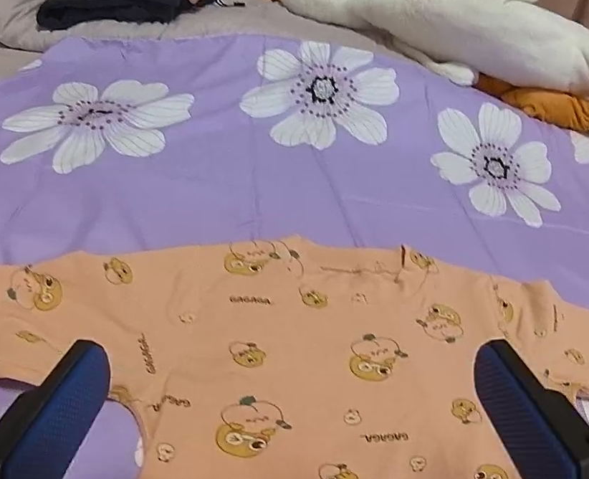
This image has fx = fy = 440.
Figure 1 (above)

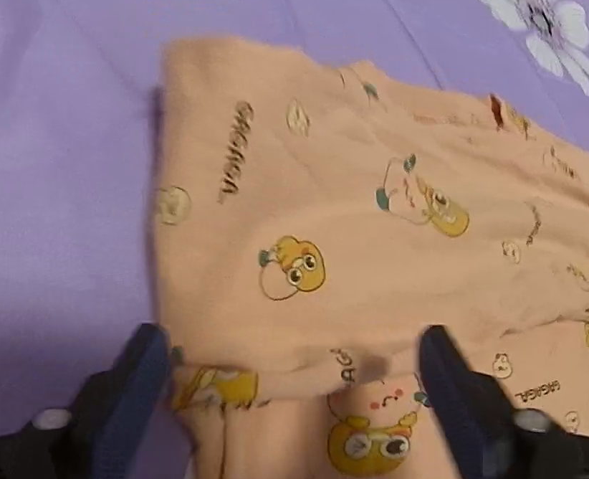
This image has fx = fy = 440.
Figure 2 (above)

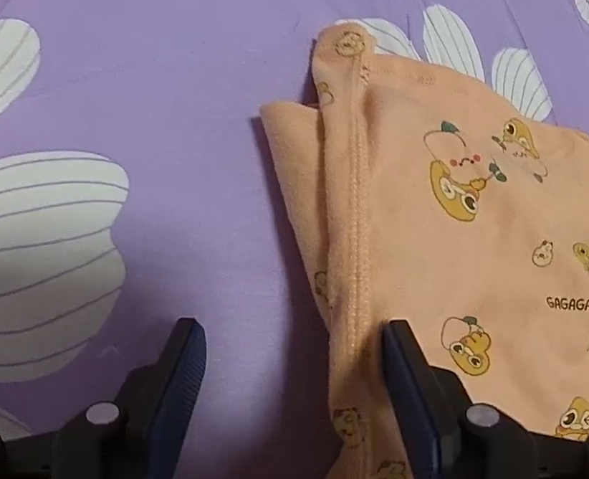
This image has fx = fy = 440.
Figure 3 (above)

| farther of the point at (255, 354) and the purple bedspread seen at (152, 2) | The purple bedspread seen at (152, 2). |
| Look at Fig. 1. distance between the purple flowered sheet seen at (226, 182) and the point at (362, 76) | 31.7 cm. |
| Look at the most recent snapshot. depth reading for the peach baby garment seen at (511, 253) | 16.7 cm. |
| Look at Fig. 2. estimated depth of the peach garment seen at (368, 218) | 18.3 cm. |
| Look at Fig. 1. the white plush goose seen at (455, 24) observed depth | 66.8 cm. |
